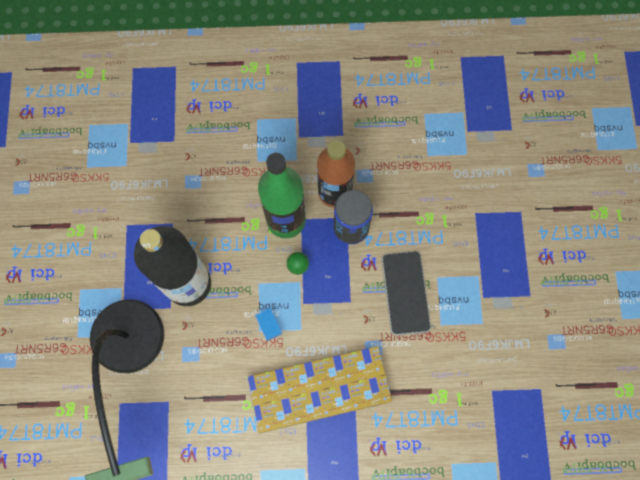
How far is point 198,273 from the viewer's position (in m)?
1.247

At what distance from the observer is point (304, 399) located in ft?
4.250

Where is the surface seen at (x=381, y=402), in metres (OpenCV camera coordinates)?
(0.108, 0.286, 1.293)

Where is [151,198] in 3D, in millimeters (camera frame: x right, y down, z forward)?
(-327, -81, 1426)

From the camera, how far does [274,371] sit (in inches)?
51.53

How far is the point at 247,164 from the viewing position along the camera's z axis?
1444mm

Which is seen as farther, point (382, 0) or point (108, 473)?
point (382, 0)

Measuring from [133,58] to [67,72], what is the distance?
5.38 inches

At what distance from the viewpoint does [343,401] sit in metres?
1.294

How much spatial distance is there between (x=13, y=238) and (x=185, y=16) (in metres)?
1.220

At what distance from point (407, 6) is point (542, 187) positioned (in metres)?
1.169

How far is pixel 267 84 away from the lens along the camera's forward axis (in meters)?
1.490

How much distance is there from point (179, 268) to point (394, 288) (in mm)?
424

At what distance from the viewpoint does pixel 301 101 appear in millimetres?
1479

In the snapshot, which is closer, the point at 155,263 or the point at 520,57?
the point at 155,263

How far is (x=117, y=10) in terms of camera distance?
2.386m

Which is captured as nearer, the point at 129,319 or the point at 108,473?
the point at 108,473
